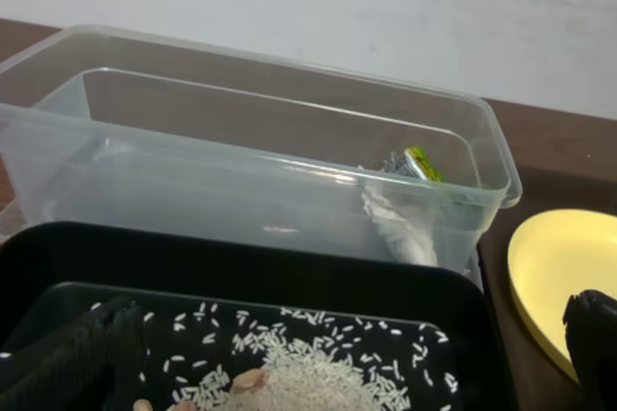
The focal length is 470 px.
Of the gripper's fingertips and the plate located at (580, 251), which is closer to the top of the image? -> The plate located at (580, 251)
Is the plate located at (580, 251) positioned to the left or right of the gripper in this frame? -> Right
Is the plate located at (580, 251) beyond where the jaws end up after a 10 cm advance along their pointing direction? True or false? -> True
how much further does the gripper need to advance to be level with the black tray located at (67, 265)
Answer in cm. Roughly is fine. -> Approximately 14 cm
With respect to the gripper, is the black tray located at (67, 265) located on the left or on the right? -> Left
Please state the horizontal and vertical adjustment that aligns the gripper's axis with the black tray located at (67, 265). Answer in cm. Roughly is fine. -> Left by 17 cm and down by 10 cm
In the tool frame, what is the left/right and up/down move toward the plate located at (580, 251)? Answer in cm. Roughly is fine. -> Right by 18 cm and down by 16 cm
